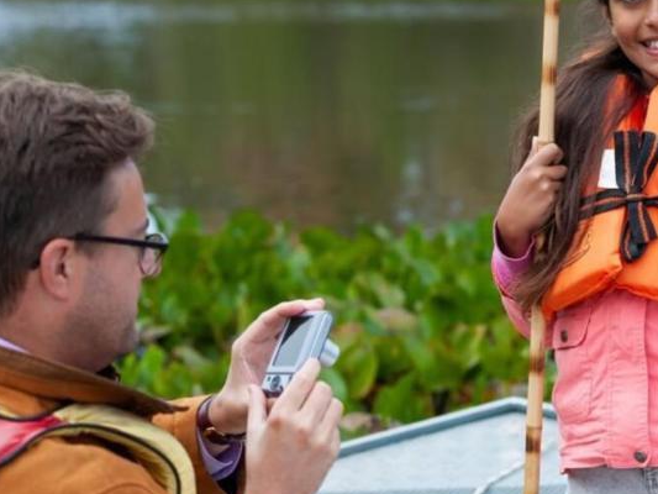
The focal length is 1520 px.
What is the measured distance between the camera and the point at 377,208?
12.6 m

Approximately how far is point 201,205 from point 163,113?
4826 mm

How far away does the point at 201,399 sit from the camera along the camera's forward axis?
96.0 inches

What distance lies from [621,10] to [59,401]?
44.9 inches

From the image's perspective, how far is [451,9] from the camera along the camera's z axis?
35066 mm

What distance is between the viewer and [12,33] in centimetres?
2752

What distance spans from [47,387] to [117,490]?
191mm

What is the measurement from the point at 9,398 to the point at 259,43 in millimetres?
24477

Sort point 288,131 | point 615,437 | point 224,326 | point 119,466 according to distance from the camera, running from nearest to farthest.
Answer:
1. point 119,466
2. point 615,437
3. point 224,326
4. point 288,131

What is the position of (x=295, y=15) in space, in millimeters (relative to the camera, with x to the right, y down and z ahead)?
(-718, -4990, 32875)

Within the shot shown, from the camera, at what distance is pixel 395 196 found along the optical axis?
42.8 ft

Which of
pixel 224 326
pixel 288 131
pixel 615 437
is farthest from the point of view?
pixel 288 131

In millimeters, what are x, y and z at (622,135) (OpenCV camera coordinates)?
(471, -179, 2437)

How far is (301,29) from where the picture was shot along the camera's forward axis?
1144 inches

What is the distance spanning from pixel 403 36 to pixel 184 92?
844cm

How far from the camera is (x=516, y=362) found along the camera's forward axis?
18.0ft

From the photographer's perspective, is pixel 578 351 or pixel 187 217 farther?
pixel 187 217

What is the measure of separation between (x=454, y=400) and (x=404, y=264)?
4.12 ft

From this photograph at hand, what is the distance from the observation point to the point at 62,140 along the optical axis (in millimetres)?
1878

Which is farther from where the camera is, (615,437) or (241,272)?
(241,272)

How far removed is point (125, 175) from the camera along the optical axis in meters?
1.95

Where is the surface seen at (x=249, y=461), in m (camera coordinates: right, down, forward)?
(-0.10, 0.28, 1.98)

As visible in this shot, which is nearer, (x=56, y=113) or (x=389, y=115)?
(x=56, y=113)
